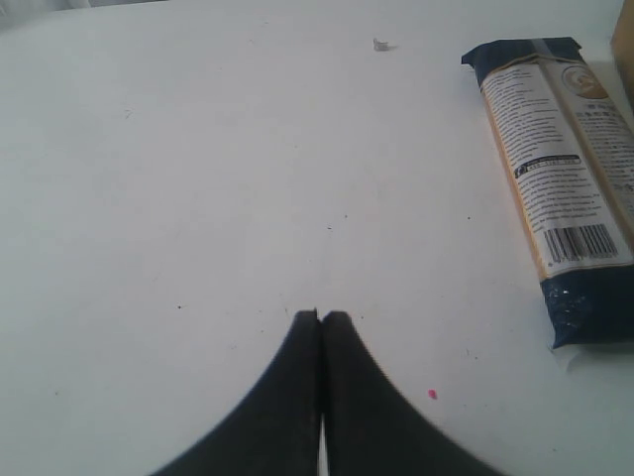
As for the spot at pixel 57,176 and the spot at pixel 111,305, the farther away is the spot at pixel 57,176.
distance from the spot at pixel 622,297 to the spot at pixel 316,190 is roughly 203 mm
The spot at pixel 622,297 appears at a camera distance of 248 mm.
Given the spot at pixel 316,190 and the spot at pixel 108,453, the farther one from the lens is the spot at pixel 316,190.
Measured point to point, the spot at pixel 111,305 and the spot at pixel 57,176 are 164 mm apart.
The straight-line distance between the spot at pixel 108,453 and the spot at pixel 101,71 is 426 mm.
